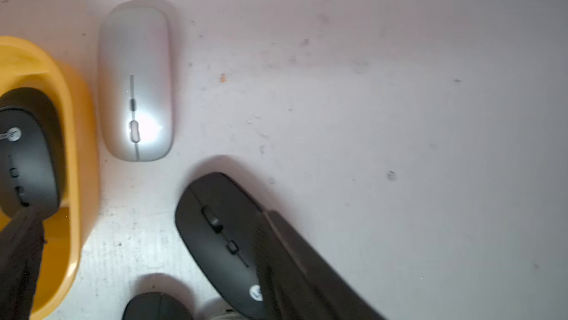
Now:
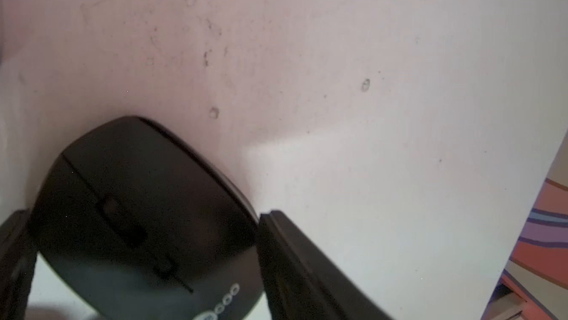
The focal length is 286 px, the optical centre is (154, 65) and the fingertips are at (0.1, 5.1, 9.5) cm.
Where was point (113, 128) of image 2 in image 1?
[210, 176]
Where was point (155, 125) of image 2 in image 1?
[227, 176]
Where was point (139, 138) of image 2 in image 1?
[220, 181]
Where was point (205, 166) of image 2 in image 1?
[246, 194]
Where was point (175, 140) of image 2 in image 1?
[235, 182]
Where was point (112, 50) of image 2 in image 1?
[213, 142]
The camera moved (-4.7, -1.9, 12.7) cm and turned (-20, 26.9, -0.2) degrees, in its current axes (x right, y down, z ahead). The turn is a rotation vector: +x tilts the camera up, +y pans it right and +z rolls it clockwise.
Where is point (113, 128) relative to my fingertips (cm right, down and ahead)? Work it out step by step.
In image 1: (210, 176)
Lens distortion: small, but non-square pixels can throw off triangulation
Depth by eye ≈ 9.0 cm
Right of the camera = (x - centre x) * depth / focal length = (113 - 154) * 9.0 / 286 = -1.3 cm
Down from the camera = (y - centre y) * depth / focal length = (128 - 65) * 9.0 / 286 = 2.0 cm
Offset = (right, down, depth) - fingertips = (-1.3, 2.0, 9.0) - (0.1, 5.1, 9.5) = (-1.4, -3.1, -0.5) cm
Between the fingers? no
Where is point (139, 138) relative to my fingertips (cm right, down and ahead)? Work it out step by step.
In image 1: (220, 181)
Lens distortion: small, but non-square pixels can throw off triangulation
Depth by eye ≈ 9.1 cm
Right of the camera = (x - centre x) * depth / focal length = (139 - 154) * 9.1 / 286 = -0.5 cm
Down from the camera = (y - centre y) * depth / focal length = (138 - 65) * 9.1 / 286 = 2.3 cm
Offset = (right, down, depth) - fingertips = (-0.5, 2.3, 9.1) - (0.1, 5.1, 9.5) = (-0.6, -2.8, -0.4) cm
Between the fingers? no
